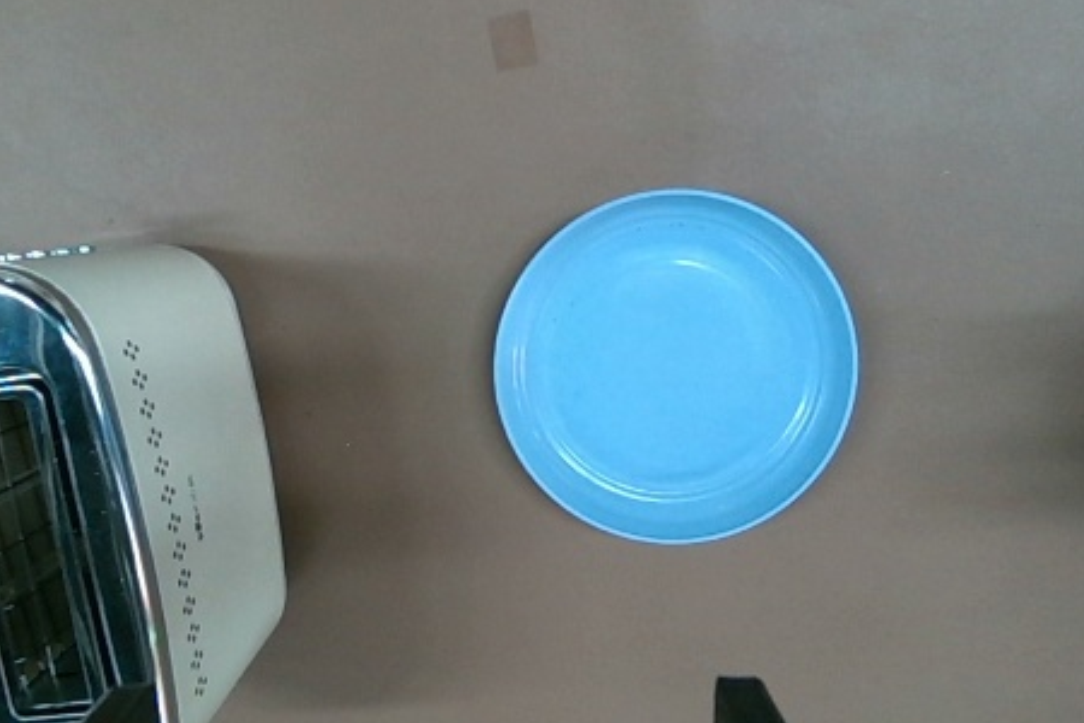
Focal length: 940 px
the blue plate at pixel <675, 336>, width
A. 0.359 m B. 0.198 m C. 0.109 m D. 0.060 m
B.
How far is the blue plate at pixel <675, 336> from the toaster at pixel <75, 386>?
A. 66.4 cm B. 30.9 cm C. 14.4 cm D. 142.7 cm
B.
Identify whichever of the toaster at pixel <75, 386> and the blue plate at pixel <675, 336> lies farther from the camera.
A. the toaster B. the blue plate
B.
